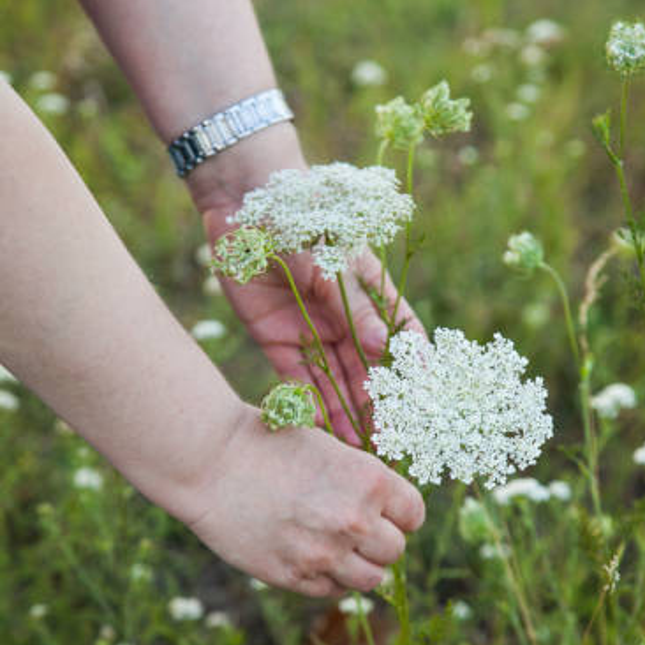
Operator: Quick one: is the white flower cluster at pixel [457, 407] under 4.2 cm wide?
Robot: Nope.
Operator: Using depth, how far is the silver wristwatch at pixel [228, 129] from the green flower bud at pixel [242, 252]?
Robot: 16.2 cm.
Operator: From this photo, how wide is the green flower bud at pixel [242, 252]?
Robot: 2.9 cm.
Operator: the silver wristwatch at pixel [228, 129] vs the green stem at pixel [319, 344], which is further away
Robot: The silver wristwatch.
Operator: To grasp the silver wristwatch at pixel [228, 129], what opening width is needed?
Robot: 1.7 cm.
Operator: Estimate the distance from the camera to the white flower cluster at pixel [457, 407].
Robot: 55.6 cm.
